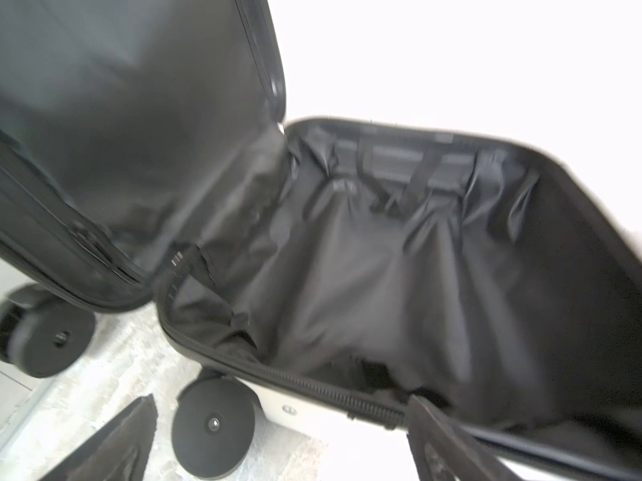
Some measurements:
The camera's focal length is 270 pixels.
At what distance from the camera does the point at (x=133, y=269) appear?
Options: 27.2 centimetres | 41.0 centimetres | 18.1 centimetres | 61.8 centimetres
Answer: 18.1 centimetres
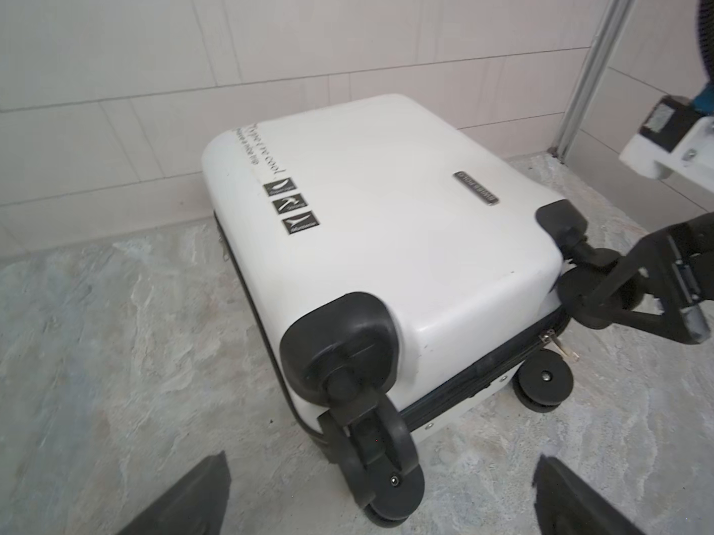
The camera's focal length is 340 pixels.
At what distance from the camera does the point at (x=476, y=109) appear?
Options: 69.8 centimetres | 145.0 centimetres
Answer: 69.8 centimetres
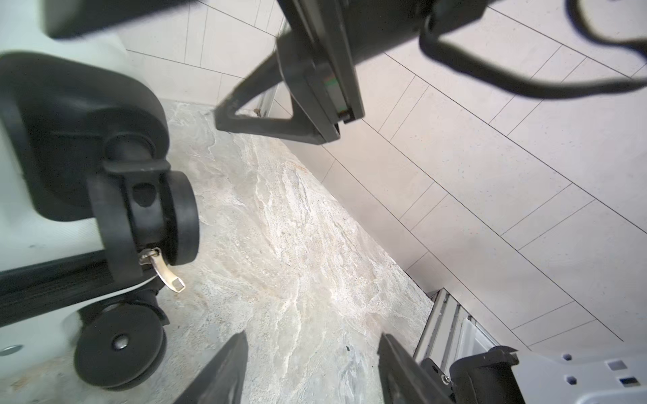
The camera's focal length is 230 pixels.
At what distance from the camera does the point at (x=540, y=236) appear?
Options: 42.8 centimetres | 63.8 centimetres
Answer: 42.8 centimetres
